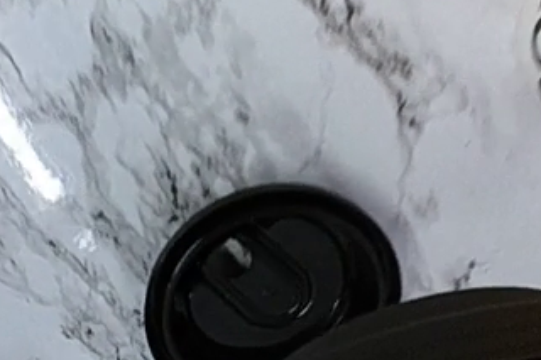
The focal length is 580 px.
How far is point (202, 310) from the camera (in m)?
0.203
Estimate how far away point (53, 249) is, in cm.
21.2
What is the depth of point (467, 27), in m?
0.192
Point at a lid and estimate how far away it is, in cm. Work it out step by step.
Position in the image: (273, 266)
Edges: (149, 342), (366, 217)
Size in pixels = sqrt((366 - 149)^2 + (342 - 217)^2) = 250 px
Actual size ≈ 8.6 cm
Depth = focal length * actual size / size in pixels = 580 * 8.6 / 250 = 20.0 cm
